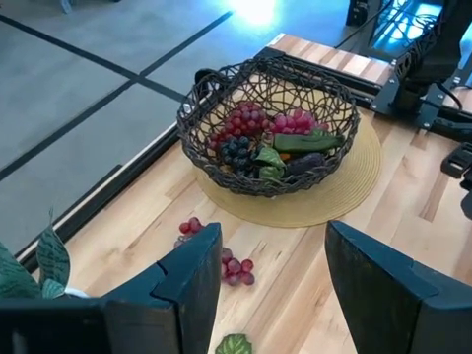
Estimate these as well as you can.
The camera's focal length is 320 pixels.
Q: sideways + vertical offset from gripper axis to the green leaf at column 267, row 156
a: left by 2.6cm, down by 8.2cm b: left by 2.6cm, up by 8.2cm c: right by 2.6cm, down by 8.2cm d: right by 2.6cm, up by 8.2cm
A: c
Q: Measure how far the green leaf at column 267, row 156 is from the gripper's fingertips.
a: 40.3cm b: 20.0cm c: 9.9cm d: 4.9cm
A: a
